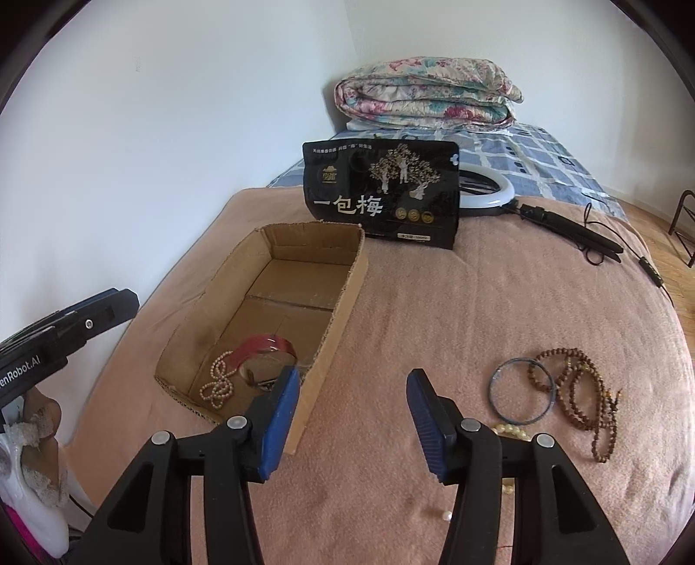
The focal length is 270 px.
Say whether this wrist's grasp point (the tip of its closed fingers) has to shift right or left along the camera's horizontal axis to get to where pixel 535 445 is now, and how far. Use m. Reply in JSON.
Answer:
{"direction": "right", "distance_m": 0.057}

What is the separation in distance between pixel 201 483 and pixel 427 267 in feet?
1.234

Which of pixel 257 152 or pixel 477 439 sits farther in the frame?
pixel 257 152

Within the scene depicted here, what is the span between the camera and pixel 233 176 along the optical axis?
0.585 m

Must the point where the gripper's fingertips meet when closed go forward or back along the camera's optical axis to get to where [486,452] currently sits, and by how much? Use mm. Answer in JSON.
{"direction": "back", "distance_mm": 69}

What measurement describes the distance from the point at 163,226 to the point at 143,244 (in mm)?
59

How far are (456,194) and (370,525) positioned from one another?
36.8 cm

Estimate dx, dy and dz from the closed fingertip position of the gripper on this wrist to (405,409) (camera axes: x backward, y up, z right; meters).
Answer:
(-0.096, -0.061, 0.050)

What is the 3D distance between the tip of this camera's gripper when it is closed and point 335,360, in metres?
0.146

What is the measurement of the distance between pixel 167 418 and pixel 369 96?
1157mm

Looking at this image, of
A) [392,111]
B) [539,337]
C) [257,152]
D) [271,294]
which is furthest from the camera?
[392,111]

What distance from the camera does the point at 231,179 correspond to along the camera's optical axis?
0.584m

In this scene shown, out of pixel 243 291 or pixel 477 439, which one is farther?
pixel 243 291

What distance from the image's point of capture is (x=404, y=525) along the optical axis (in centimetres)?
15.5

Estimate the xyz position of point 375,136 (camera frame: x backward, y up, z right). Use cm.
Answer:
(-87.2, 62.4, 9.7)

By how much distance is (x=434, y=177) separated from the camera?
0.308 meters

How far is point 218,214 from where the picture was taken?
57.1 cm

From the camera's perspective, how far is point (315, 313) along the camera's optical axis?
0.314m

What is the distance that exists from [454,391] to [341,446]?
0.114 meters

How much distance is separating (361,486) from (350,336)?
0.158 metres

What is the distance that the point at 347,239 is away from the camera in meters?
0.336

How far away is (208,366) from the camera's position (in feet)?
0.936

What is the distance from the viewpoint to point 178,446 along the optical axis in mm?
67

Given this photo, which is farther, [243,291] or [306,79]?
[306,79]

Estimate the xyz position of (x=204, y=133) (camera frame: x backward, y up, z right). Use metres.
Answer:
(-0.461, 0.389, -0.335)

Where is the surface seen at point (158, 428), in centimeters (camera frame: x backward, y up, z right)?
(-24.3, -15.8, -23.9)

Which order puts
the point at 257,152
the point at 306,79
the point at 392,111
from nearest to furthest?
the point at 257,152, the point at 306,79, the point at 392,111
